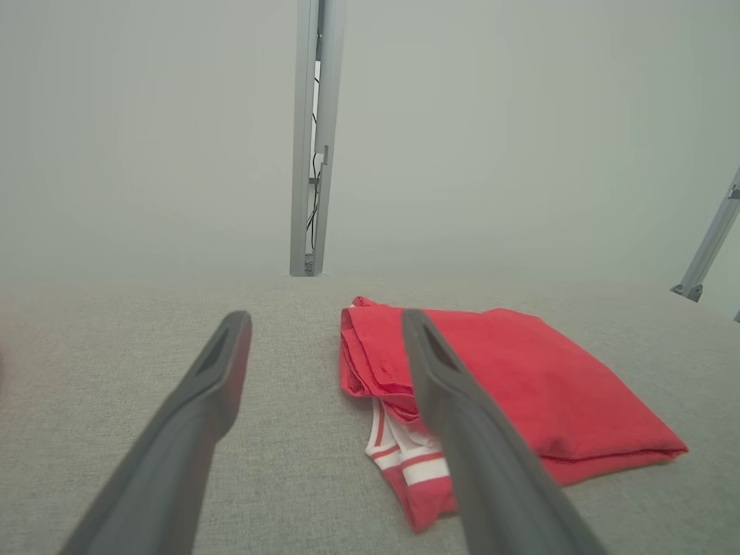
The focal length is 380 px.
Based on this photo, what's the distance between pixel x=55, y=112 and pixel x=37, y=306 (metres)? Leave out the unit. 0.401
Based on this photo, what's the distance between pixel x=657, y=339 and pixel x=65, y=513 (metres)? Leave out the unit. 0.553
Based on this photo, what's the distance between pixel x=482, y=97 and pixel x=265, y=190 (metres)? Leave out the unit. 0.454
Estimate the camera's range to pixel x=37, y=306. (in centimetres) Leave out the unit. 35.5
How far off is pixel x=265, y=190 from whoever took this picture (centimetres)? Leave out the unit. 71.1
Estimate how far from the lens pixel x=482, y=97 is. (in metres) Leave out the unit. 0.748
